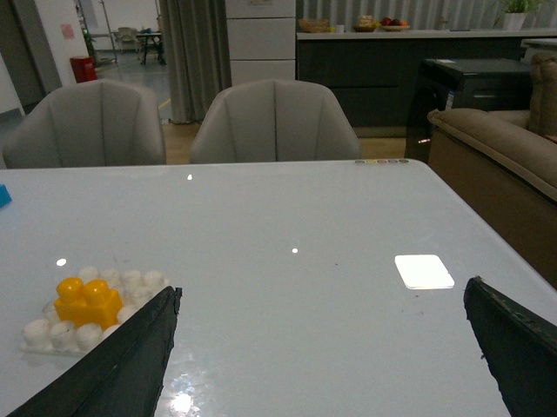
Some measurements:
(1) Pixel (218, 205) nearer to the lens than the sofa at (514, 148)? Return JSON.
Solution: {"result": true}
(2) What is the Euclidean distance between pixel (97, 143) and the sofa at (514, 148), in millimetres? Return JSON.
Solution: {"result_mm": 1278}
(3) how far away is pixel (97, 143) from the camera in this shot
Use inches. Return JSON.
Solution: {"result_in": 39.3}
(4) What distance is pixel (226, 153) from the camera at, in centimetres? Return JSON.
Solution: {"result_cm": 95.3}
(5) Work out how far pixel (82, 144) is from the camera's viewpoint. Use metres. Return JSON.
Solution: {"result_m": 0.998}
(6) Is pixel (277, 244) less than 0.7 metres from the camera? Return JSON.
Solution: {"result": true}
